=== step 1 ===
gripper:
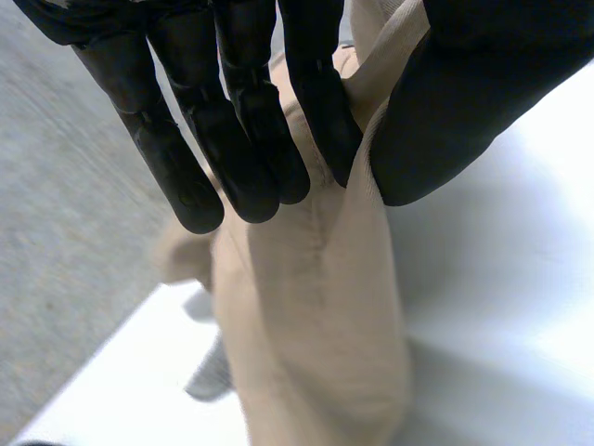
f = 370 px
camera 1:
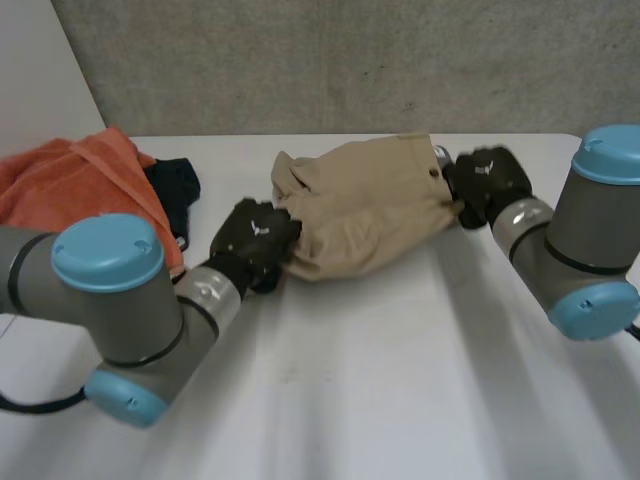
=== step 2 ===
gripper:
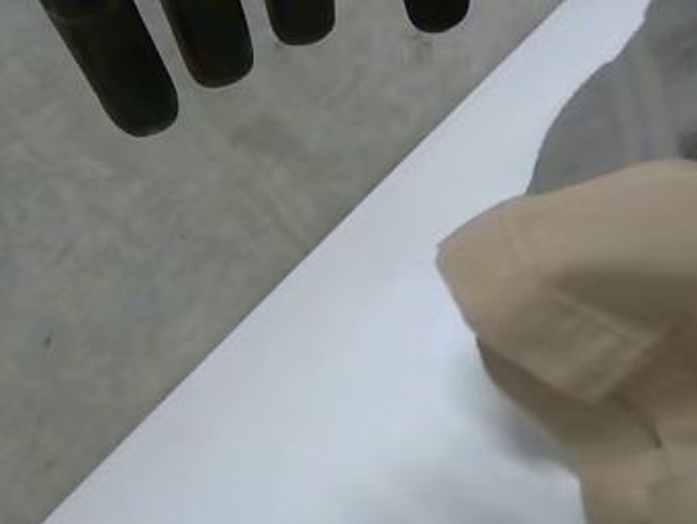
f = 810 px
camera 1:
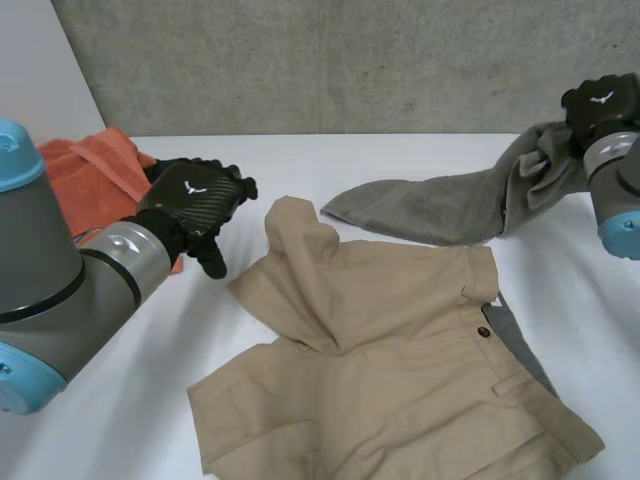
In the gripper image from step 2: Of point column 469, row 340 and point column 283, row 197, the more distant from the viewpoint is point column 283, row 197.
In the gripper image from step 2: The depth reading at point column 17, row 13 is 24.4in.
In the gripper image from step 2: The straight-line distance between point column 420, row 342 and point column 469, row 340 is 1.7in.
